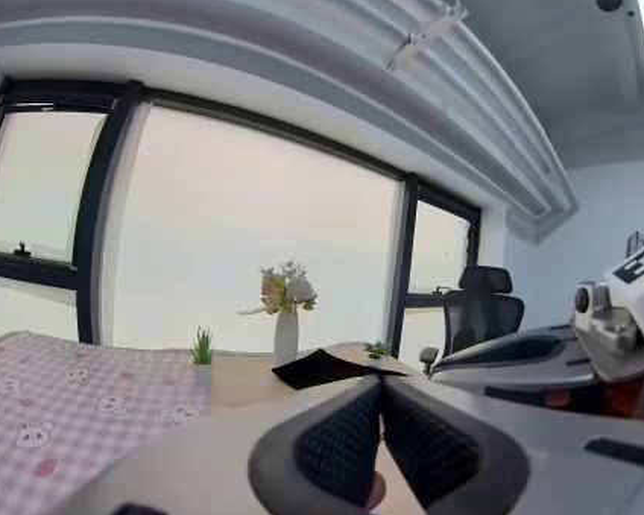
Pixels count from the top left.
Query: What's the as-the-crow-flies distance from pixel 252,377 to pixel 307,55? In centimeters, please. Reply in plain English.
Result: The straight-line distance between pixel 252,377 and pixel 307,55 is 127.5 centimetres.
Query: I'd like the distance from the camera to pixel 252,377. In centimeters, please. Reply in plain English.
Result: Looking through the camera, pixel 252,377 is about 62.2 centimetres away.
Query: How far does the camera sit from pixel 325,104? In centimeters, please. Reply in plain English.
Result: Pixel 325,104 sits 92.8 centimetres from the camera.
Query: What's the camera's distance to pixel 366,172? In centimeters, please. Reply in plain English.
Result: From the viewpoint of this photo, pixel 366,172 is 140.9 centimetres away.
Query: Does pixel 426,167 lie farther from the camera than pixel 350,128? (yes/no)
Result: yes
